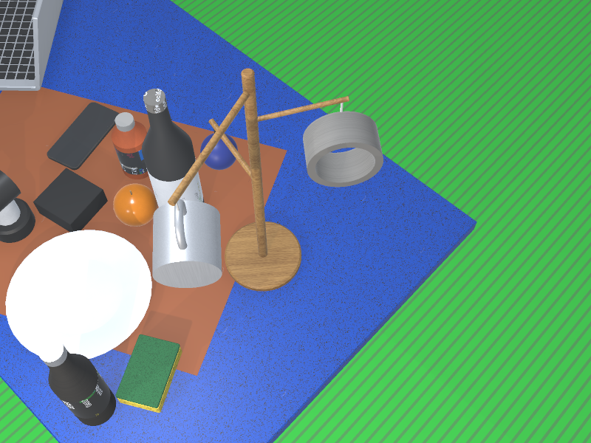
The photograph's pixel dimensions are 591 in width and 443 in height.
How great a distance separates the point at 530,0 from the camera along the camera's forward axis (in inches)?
103.47

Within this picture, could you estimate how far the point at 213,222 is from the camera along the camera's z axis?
33.43 inches

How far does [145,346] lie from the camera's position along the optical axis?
110.9 cm

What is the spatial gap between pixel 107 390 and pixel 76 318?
0.164m

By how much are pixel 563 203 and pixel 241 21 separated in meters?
1.239

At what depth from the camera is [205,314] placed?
116.8cm

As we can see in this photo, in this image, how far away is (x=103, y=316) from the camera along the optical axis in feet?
3.813

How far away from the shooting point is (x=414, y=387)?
75.27 inches

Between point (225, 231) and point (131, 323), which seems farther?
point (225, 231)

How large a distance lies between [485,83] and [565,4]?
1.618ft

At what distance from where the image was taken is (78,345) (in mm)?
1130

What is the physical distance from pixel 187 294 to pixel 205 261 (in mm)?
385

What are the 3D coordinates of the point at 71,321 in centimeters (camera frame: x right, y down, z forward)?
(-35.2, 15.7, 115.8)

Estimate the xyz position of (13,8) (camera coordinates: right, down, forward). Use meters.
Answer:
(-0.571, -0.432, 1.495)

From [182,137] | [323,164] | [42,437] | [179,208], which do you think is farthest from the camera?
[42,437]

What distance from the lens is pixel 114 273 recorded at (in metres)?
1.200

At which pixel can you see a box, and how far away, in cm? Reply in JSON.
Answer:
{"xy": [70, 201], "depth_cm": 123.0}
